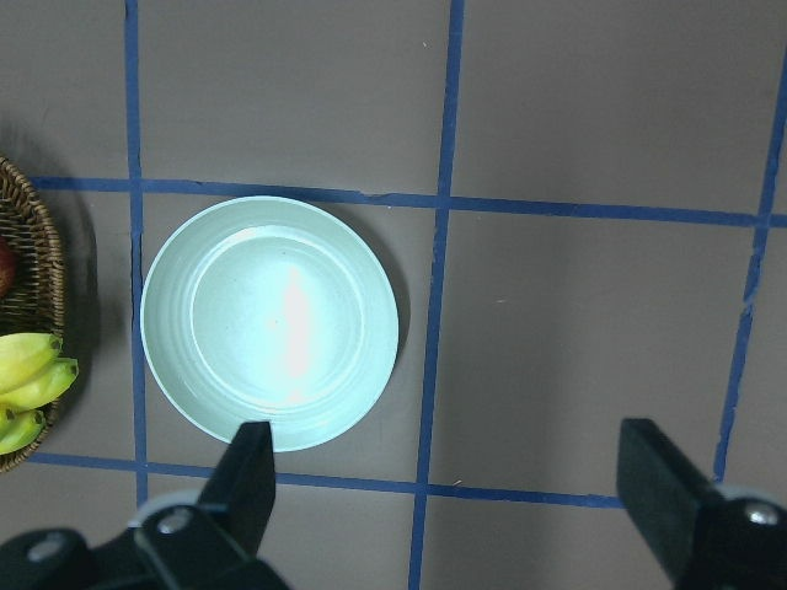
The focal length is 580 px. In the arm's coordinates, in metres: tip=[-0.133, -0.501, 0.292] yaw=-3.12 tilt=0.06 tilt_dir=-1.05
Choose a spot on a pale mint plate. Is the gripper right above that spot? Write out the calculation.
Pale mint plate: at (271, 321)
Spot straight below the gripper: (437, 284)
Offset right in the image: about -0.131 m
Offset up in the image: about -0.027 m
Image right, in the arm's axes = (cos(yaw), sin(yaw)) = (cos(-3.12), sin(-3.12)) = (-1.000, -0.022)
Image up, in the arm's axes = (-sin(yaw), cos(yaw)) = (0.022, -1.000)
Move = offset right * image right + offset up * image up = -0.131 * (-1.000, -0.022) + (-0.027) * (0.022, -1.000) = (0.130, 0.030) m
Target = tip + move = (-0.133, -0.501) + (0.130, 0.030) = (-0.003, -0.471) m
Distance to move = sqrt(0.130^2 + 0.030^2) = 0.133 m
Lined up (within 0.02 m)? 0.133 >= 0.02, so no
